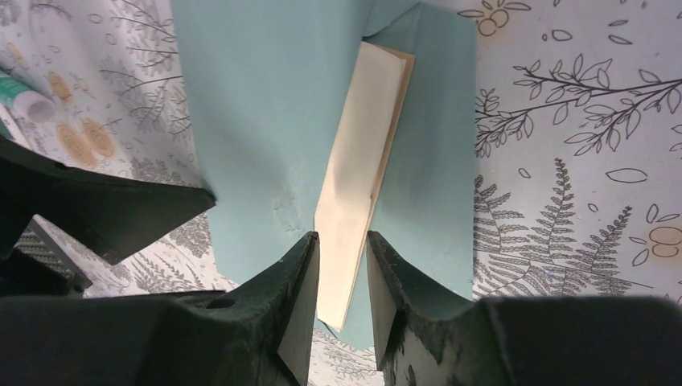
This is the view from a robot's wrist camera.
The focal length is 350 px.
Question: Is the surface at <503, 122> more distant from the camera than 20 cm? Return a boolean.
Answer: False

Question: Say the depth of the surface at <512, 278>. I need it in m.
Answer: Its depth is about 0.154 m.

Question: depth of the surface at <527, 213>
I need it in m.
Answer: Estimated at 0.134 m.

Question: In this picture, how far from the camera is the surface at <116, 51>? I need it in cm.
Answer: 18.6 cm or so.

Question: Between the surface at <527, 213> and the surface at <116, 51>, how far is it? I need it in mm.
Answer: Just about 219 mm.

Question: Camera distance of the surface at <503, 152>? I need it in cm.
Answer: Estimated at 12.4 cm.

